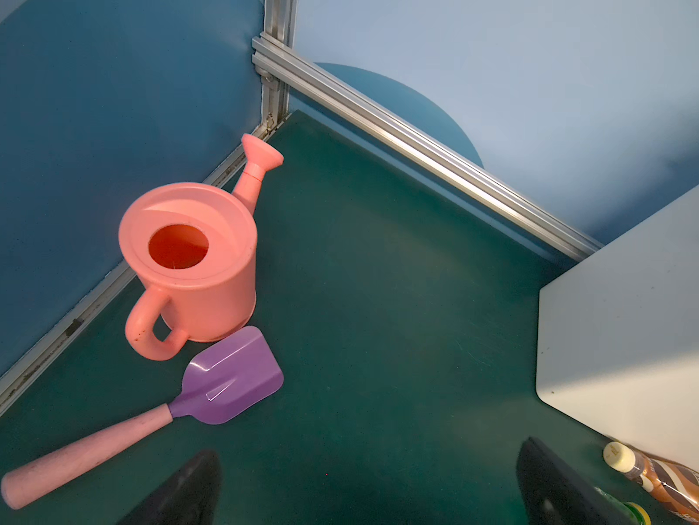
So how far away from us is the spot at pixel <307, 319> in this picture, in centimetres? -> 35
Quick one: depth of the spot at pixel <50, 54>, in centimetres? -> 23
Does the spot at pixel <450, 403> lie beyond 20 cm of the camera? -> yes
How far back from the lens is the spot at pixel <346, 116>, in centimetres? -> 45
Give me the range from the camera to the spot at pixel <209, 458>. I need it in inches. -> 3
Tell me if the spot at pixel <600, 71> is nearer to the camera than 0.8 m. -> yes
